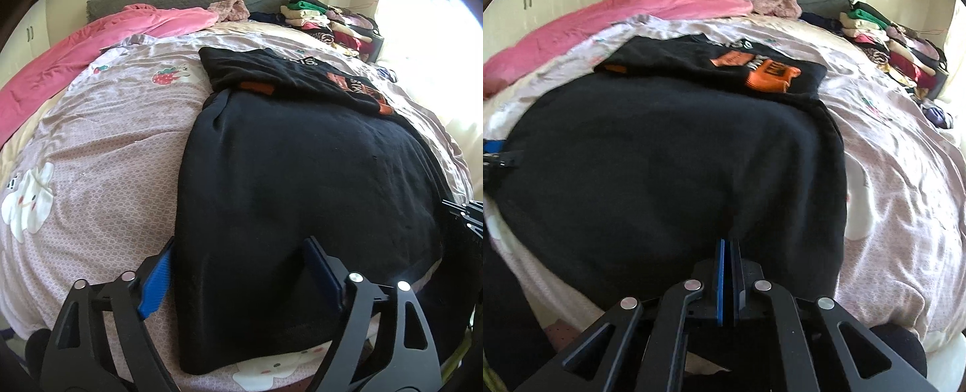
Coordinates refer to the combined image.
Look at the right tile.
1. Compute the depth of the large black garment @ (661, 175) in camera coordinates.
The large black garment @ (661, 175) sits about 14.6 cm away.
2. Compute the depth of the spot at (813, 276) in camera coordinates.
The spot at (813, 276) sits about 11.1 cm away.
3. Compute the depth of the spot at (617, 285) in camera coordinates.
The spot at (617, 285) sits about 11.1 cm away.
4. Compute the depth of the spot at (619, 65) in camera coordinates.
The spot at (619, 65) sits about 23.2 cm away.
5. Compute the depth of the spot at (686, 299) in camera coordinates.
The spot at (686, 299) sits about 6.8 cm away.
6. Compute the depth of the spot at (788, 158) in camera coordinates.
The spot at (788, 158) sits about 15.2 cm away.
